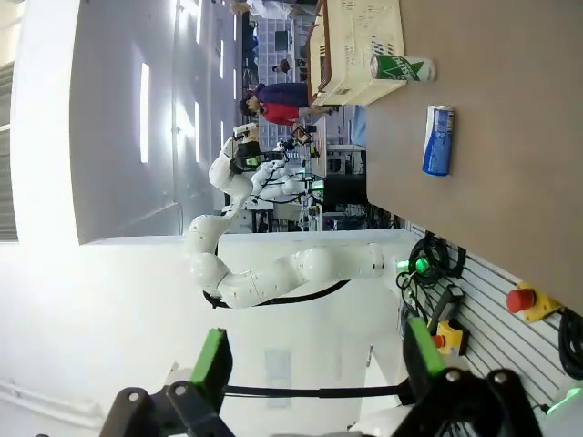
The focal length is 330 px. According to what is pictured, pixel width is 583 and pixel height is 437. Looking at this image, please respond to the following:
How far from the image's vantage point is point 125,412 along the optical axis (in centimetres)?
8.1

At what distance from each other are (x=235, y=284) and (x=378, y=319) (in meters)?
1.475

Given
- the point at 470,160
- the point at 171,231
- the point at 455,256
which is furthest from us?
the point at 171,231

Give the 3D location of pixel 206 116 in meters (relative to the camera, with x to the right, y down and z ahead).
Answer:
(-1.217, -1.766, 4.930)

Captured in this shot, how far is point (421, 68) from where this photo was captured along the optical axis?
23.01 inches

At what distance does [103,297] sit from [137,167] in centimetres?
131.8

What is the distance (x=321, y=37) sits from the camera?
0.902 metres

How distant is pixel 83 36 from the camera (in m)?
1.738

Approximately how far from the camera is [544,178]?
34.5cm

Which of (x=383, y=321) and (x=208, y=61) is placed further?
(x=208, y=61)

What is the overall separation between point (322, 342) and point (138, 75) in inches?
111.41

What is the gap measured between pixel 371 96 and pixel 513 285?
0.700 m

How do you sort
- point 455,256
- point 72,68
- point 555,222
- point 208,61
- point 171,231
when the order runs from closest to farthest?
point 555,222
point 455,256
point 72,68
point 171,231
point 208,61

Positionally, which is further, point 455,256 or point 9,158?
point 9,158

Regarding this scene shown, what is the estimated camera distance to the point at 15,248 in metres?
1.861

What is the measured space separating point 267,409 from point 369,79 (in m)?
2.370

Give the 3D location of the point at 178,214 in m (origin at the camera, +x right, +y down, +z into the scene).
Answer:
(-1.252, -0.165, 3.834)

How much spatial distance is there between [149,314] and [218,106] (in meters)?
4.220

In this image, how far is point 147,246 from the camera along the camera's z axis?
192.4 centimetres

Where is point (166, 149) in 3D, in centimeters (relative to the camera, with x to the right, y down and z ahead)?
(-133.3, -89.1, 354.1)

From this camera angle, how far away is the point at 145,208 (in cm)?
296.9

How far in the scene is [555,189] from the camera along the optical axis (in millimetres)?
324

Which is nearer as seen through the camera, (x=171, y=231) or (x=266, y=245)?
(x=266, y=245)
